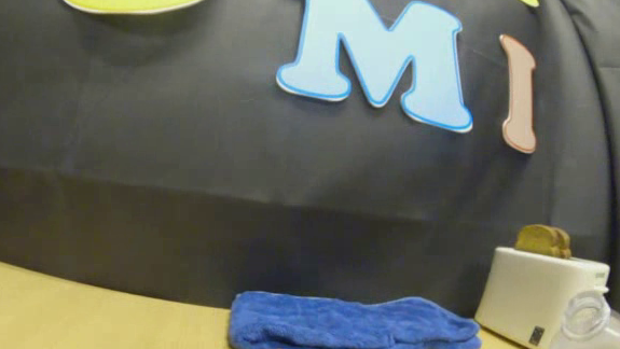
Comparing point (518, 212) with point (91, 194), the object at greater depth is point (518, 212).
The segment joining point (166, 241) and point (432, 259) has a length of 45.9 centimetres.
Relative to the camera, point (239, 177) sits at a depth of 50.0 centimetres.
